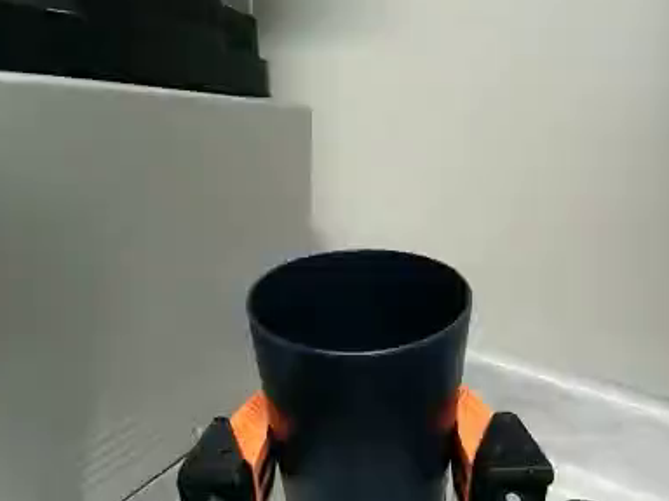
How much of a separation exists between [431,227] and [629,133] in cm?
19.3

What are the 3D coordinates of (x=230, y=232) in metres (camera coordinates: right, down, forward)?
(-0.085, -0.013, 0.357)

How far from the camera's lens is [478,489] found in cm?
11.5

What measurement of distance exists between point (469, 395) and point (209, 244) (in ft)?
0.818

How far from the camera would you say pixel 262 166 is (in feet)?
1.248

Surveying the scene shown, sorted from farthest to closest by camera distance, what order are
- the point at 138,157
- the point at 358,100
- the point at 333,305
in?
the point at 358,100, the point at 138,157, the point at 333,305

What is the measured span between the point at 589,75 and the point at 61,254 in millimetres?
415

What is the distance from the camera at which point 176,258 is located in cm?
31.4

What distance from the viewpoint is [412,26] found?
439 millimetres

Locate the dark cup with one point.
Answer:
(366, 461)

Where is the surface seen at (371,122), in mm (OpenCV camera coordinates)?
(41, -135, 478)

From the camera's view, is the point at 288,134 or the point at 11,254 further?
the point at 288,134

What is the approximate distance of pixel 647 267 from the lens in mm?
361

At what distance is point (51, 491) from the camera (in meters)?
0.258

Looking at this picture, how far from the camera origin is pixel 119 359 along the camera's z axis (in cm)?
28.8

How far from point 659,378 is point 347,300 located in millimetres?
387

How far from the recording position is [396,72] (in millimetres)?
454
